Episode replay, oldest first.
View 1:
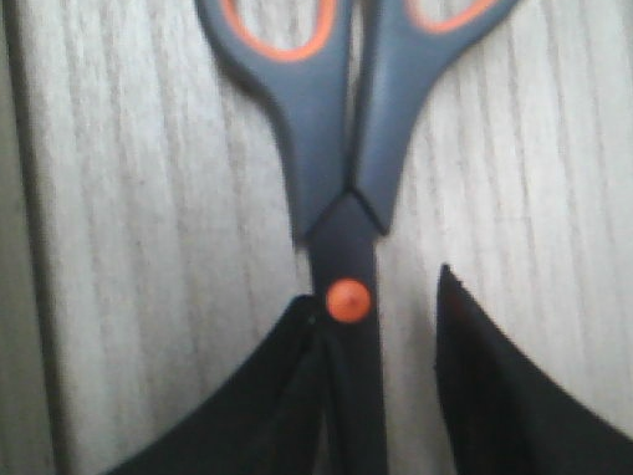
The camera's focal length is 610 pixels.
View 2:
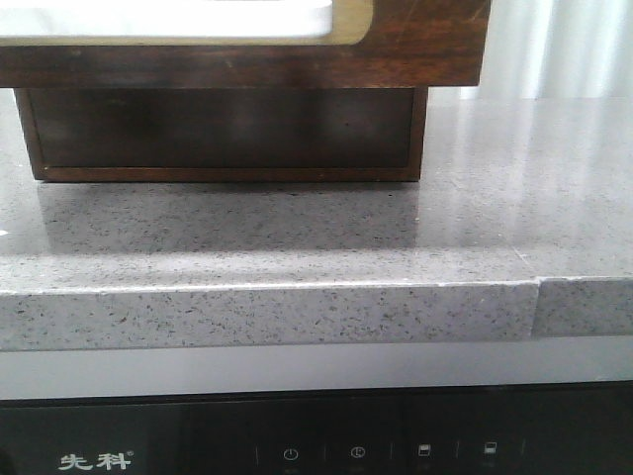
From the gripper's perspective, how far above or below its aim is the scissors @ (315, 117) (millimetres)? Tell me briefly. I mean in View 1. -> Looks like 32 millimetres up.
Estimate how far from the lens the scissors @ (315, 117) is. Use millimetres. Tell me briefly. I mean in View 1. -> 146 millimetres, roughly.
